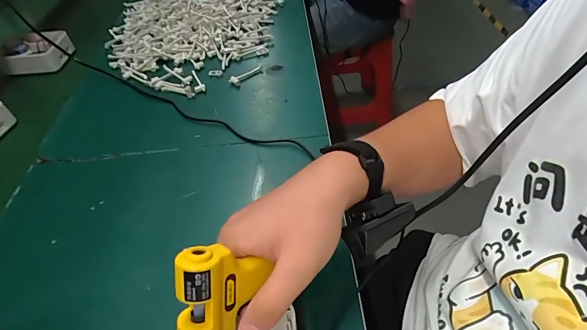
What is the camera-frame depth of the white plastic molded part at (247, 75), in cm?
61.6
